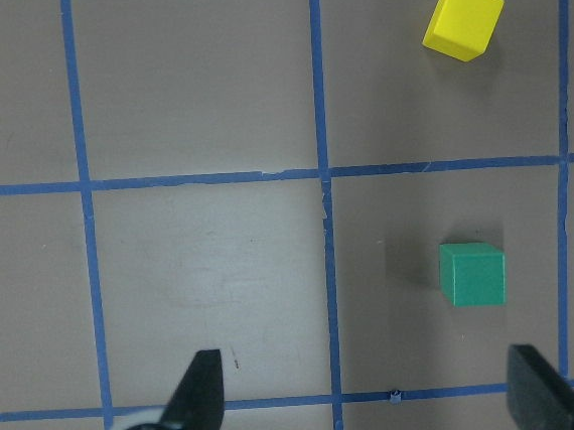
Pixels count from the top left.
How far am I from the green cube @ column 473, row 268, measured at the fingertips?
29.8 cm
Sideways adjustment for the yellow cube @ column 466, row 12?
10.9 cm right
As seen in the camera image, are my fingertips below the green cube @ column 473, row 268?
yes
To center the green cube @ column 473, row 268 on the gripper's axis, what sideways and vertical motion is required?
12.3 cm right; 4.5 cm down
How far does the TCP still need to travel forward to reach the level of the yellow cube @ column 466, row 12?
27.1 cm
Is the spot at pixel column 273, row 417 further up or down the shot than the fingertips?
down
